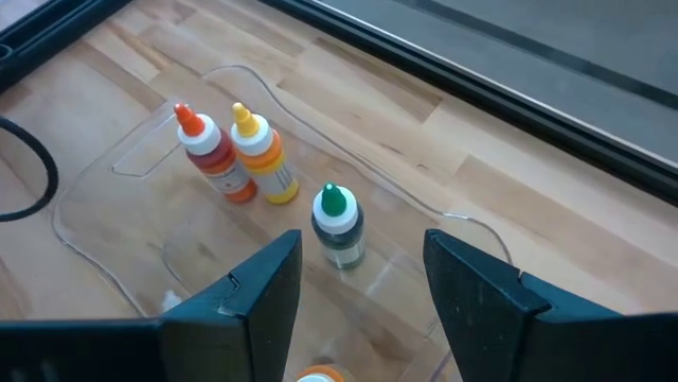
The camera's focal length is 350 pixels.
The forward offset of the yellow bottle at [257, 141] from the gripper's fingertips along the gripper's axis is 14.0cm.
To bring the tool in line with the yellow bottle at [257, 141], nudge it left.
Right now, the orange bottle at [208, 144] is 18.2cm from the gripper tips.
